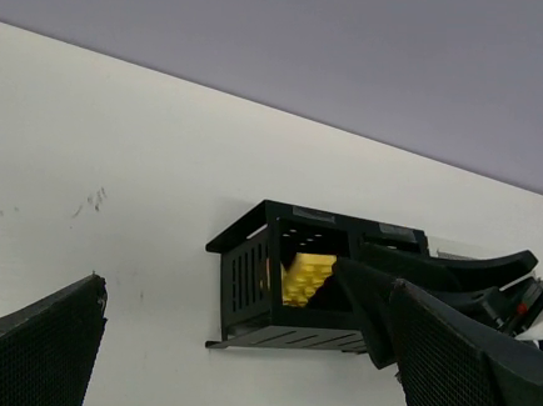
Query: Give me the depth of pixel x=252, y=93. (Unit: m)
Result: 0.618
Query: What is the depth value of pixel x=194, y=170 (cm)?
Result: 54.5
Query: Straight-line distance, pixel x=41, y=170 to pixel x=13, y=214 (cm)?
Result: 5.1
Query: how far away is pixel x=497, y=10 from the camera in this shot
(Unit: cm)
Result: 51.1
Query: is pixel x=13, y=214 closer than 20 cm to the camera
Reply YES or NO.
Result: NO
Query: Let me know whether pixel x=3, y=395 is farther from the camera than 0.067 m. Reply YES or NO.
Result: YES
